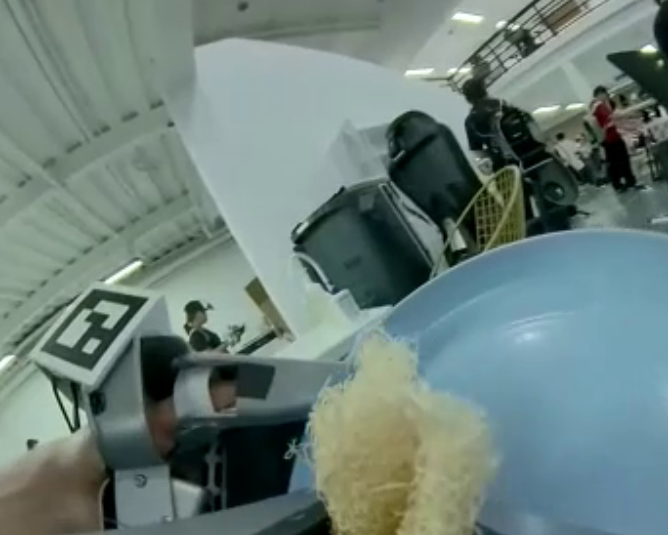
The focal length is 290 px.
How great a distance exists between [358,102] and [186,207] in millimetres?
2469

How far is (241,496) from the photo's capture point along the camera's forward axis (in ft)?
0.42

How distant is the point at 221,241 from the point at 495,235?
15.948 feet

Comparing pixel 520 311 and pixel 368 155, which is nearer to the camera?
pixel 520 311

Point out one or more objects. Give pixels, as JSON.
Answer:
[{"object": "sponge", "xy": [391, 496]}]

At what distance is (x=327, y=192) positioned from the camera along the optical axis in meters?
2.94

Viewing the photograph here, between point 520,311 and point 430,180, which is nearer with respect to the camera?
point 520,311

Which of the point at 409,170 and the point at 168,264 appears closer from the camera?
the point at 409,170

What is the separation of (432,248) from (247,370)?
1627 millimetres

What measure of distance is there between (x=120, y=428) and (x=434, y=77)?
7920 millimetres

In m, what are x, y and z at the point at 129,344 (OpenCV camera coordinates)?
(-0.102, 0.033, 0.132)

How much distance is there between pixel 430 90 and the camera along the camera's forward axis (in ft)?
12.44

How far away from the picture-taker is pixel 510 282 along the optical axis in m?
0.16

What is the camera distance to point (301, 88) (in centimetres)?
312.2

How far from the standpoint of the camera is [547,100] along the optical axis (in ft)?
14.69

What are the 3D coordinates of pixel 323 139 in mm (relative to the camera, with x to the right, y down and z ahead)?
(-129, -1306, 3037)

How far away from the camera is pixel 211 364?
0.14 meters

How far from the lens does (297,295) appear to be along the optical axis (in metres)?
1.84
